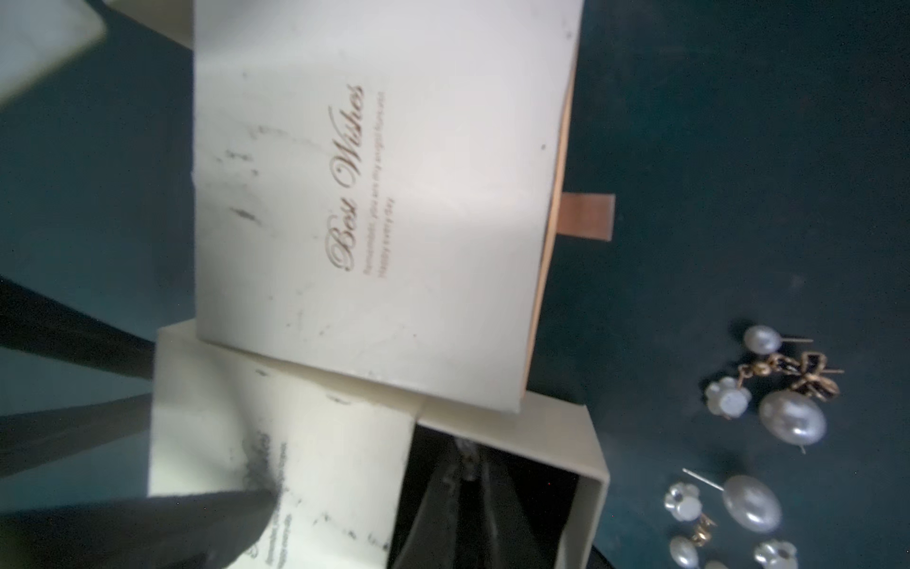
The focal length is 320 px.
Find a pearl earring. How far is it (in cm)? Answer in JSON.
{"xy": [750, 500], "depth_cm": 9.8}
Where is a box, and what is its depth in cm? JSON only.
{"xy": [384, 117], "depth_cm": 7.3}
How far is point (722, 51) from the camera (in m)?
0.090
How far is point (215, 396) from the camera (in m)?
0.090
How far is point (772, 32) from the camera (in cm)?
8.8
